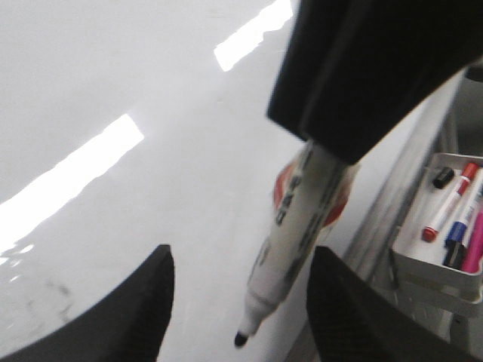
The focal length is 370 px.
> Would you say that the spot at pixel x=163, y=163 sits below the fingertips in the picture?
No
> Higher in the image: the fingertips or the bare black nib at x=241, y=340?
The fingertips
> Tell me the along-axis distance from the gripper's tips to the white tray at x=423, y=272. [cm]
23.3 centimetres
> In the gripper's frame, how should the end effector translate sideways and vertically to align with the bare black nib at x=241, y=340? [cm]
Right by 0.1 centimetres, down by 5.0 centimetres
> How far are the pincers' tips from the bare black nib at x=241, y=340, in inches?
2.2 inches
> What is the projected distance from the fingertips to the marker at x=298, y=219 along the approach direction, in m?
0.013 metres
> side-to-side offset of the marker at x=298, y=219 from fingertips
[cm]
Right by 1.9 centimetres
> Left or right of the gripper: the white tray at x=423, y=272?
Right
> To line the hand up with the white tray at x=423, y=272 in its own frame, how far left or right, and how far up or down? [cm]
Right by 19.5 centimetres, down by 17.3 centimetres
